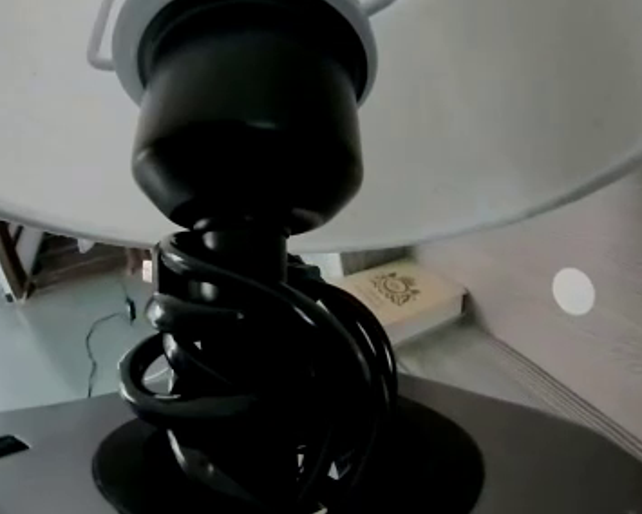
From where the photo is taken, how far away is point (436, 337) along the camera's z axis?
38.4 centimetres

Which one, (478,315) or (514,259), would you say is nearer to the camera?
(514,259)

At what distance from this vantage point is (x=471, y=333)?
14.70 inches

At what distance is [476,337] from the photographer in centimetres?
36.4

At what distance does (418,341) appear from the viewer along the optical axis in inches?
15.19

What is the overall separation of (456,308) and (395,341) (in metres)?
0.115

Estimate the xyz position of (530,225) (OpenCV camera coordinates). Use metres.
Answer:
(0.235, -0.030, 0.265)

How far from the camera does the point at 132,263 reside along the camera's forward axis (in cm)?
226.8

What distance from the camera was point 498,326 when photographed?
0.349m

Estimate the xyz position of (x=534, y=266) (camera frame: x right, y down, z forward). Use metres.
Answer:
(0.246, 0.017, 0.275)

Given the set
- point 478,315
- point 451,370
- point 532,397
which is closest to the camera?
point 532,397

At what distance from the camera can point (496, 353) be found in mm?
328

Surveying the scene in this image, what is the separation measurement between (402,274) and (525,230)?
0.753ft

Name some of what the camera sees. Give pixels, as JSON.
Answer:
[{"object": "black cord", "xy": [252, 379]}]

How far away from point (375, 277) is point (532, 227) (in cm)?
27.0

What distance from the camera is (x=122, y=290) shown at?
1.827m

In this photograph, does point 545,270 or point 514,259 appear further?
point 514,259

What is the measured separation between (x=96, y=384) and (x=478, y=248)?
1.469m
